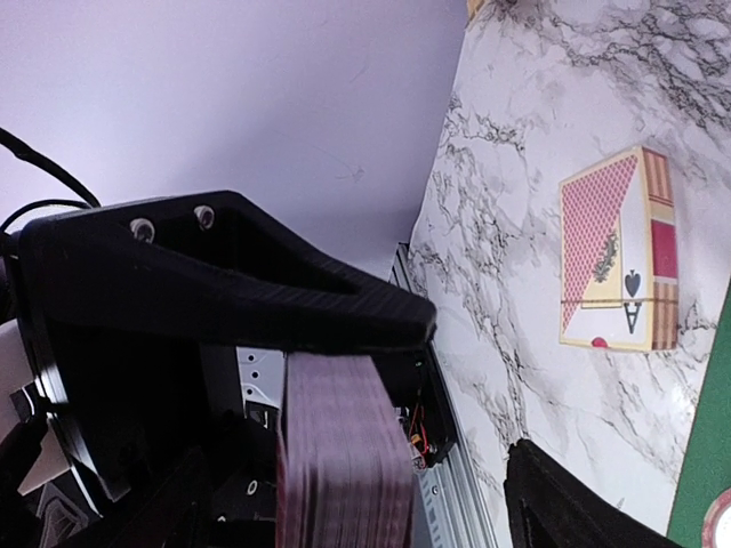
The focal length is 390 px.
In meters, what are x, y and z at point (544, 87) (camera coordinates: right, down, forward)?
(0.135, -0.132, 0.239)

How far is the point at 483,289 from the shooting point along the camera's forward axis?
323 mm

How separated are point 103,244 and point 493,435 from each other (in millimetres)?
293

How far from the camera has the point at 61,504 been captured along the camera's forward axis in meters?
2.182

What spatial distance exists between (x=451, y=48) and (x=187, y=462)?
1.602 ft

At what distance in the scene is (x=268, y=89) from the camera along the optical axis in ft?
1.425

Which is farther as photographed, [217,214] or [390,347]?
[217,214]

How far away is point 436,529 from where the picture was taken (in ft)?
1.115

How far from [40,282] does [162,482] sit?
5.1 cm

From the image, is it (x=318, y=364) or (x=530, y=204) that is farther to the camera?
(x=530, y=204)

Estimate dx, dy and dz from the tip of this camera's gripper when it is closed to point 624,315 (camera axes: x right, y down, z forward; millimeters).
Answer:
(117, -32, 51)

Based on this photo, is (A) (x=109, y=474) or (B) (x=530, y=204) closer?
(A) (x=109, y=474)

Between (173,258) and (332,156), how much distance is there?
1.491 feet

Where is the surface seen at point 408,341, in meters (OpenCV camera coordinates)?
(0.009, 0.012, 0.067)

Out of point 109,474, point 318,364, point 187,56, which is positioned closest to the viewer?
point 318,364

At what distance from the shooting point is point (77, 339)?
2.98 inches

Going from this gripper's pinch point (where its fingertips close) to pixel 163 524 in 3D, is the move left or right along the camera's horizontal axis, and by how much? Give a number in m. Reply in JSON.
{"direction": "left", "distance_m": 0.042}

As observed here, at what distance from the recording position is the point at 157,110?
16.86 inches

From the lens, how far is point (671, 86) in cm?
13.2

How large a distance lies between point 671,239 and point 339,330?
0.159m

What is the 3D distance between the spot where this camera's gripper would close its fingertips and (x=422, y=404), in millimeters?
331

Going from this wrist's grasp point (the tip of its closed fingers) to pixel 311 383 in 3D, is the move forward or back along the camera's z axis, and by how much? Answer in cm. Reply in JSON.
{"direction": "back", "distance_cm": 3.7}

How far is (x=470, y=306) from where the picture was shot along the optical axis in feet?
1.136

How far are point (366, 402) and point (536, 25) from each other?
0.313 meters

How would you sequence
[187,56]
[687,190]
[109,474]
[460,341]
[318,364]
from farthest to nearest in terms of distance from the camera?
[187,56] → [460,341] → [687,190] → [109,474] → [318,364]

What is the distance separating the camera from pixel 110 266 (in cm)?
6.3

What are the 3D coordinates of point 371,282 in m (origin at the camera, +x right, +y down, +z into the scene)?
(0.003, 0.002, 0.083)
